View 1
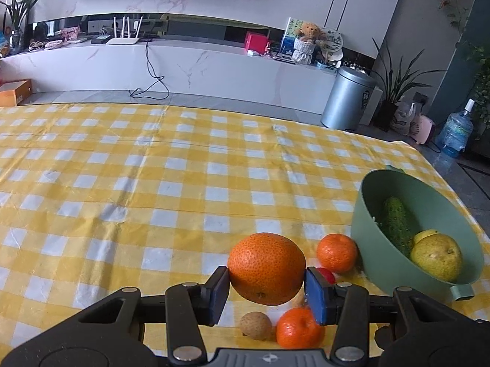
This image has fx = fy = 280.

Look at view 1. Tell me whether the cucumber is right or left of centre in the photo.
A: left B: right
B
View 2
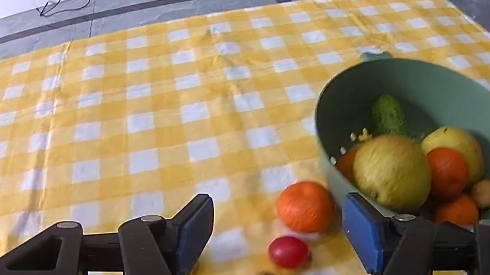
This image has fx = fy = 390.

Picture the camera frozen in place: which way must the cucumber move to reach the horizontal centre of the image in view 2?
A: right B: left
B
